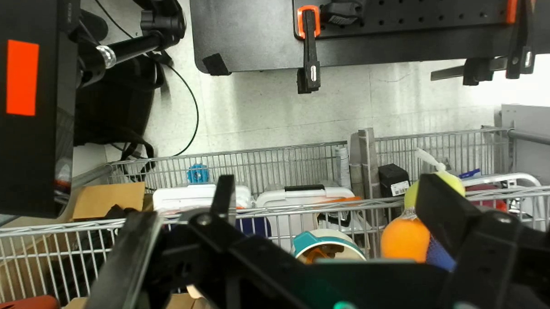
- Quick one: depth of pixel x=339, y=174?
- 45.5 inches
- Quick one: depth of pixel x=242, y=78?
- 48.7 inches
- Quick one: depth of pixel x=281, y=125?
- 49.9 inches
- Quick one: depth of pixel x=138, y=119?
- 46.5 inches
